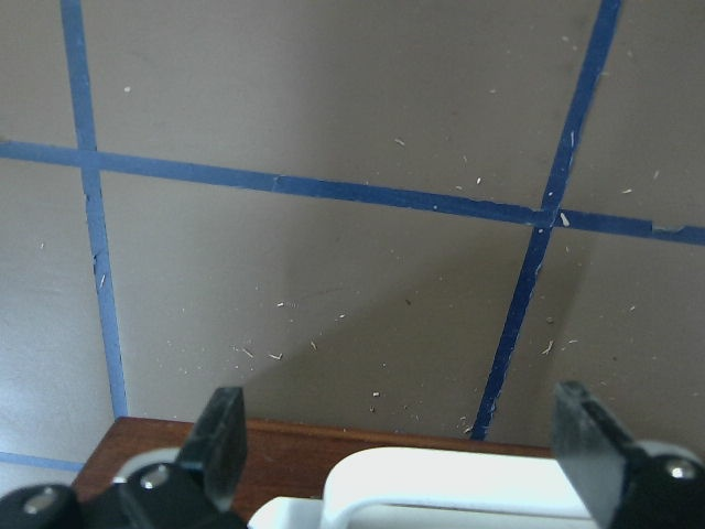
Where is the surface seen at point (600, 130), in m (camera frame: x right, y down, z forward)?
(0.115, -0.063, 0.246)

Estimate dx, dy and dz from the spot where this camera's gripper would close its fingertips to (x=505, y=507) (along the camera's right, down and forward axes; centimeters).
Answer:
(4.2, 5.3, 3.3)

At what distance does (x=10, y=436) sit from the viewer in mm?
364

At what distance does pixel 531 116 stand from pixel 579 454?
17.1 cm

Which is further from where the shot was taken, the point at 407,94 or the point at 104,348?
the point at 104,348

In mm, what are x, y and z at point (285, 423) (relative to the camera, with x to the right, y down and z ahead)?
(-49, 105, 337)

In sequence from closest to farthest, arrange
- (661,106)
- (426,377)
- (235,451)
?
(235,451) < (661,106) < (426,377)

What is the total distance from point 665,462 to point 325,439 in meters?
0.256

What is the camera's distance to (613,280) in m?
0.281

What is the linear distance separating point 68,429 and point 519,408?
30.6cm

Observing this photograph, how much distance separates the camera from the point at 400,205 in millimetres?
269

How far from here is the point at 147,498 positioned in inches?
3.55

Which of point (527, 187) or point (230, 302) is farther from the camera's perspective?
point (230, 302)

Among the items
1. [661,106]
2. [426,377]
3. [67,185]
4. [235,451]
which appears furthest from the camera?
[426,377]

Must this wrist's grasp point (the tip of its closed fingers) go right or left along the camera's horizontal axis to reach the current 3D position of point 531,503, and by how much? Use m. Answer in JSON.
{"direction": "right", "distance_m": 0.052}

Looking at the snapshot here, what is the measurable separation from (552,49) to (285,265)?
0.561ft

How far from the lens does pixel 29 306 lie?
0.312m

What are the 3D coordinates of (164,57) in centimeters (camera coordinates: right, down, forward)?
(-9.3, -9.7, 24.3)

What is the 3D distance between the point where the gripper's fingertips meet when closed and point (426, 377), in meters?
0.165

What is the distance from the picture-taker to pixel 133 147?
26.3 centimetres

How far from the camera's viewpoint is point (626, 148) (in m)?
0.249

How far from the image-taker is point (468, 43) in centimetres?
23.2

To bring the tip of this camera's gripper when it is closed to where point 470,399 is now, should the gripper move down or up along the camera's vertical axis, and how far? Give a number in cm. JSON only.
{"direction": "down", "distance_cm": 4.7}

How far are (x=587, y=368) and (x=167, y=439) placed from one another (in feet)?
0.878

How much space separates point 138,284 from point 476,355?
204mm

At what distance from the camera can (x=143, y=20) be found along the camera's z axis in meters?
0.236

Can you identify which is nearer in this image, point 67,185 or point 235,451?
point 235,451
